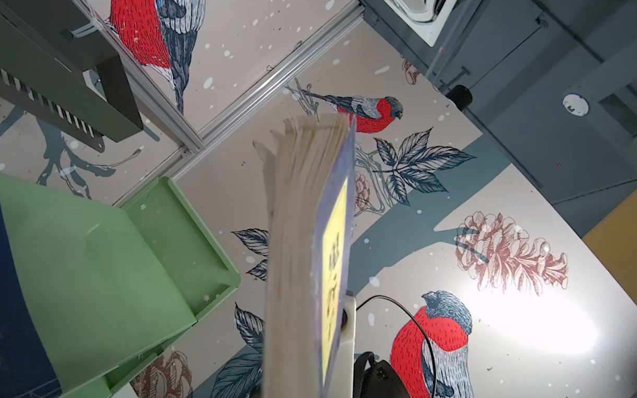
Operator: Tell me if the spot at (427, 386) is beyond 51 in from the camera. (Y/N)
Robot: N
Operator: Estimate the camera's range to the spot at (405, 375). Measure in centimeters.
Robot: 76.6 cm, roughly.
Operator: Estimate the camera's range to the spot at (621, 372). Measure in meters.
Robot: The depth is 0.790 m.
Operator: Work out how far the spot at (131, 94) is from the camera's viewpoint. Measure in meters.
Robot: The camera is 0.444 m from the spot at (131, 94).
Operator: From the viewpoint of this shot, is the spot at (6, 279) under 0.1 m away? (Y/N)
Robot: N
